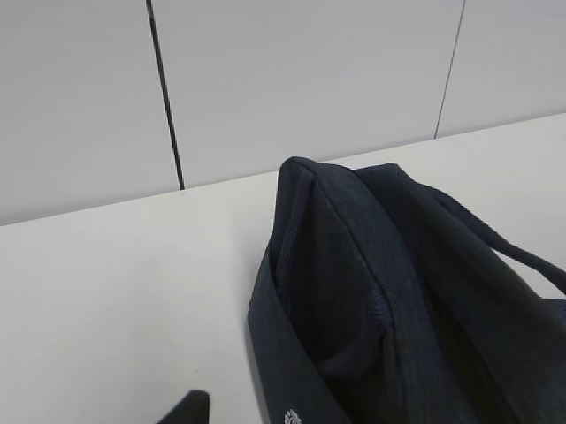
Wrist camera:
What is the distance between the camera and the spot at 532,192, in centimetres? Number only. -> 56.6
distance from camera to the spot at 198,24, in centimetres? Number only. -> 45.3
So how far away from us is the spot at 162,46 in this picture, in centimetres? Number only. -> 45.3
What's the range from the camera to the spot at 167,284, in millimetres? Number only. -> 446
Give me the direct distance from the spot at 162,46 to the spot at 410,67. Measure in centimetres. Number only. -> 31.9
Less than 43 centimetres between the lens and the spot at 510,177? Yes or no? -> No.
